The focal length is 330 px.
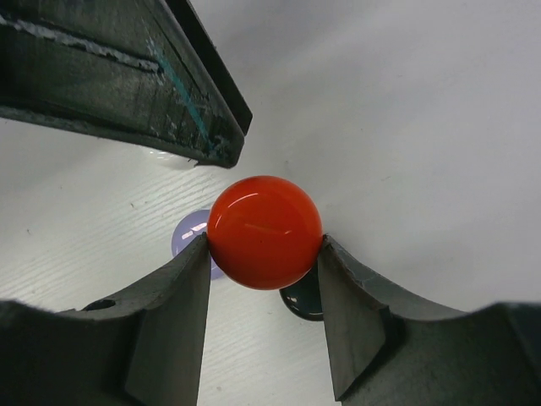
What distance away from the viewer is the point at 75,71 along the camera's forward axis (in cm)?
9.3

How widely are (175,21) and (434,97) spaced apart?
0.20 meters

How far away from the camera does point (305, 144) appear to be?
9.32 inches

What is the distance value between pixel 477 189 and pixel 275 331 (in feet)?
0.56

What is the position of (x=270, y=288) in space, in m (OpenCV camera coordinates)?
(0.000, 0.035, 0.139)

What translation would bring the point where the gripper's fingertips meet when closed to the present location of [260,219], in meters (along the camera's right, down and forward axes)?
(-0.002, -0.011, -0.020)

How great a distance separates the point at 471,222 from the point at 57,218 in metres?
0.31

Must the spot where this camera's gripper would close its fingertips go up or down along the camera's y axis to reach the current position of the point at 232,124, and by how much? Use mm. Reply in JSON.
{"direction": "up", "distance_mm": 43}

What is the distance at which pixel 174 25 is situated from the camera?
94 mm

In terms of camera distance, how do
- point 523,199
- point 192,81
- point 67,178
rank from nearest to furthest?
point 192,81
point 523,199
point 67,178

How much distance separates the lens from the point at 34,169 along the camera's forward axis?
263 mm

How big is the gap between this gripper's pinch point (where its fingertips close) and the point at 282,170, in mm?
98

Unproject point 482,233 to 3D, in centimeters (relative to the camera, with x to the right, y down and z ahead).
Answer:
(14.2, 2.0, 21.9)

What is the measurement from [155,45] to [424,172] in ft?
0.63

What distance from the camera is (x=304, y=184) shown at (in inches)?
9.28

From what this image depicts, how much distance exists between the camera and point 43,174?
0.858ft

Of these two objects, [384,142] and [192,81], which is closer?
[192,81]

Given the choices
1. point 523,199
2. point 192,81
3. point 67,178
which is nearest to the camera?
point 192,81

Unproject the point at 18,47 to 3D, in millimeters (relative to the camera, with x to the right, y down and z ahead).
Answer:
(-69, -43, 90)

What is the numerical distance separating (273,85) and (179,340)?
200 mm

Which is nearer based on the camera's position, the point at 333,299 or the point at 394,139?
the point at 333,299

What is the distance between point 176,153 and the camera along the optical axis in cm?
10.7

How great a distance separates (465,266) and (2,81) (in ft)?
0.84

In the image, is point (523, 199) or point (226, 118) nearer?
point (226, 118)

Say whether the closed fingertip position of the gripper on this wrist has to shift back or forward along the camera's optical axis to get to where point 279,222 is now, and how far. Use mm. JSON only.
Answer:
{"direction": "back", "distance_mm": 20}

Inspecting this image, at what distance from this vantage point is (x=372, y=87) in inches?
9.16

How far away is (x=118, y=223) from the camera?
25.2cm
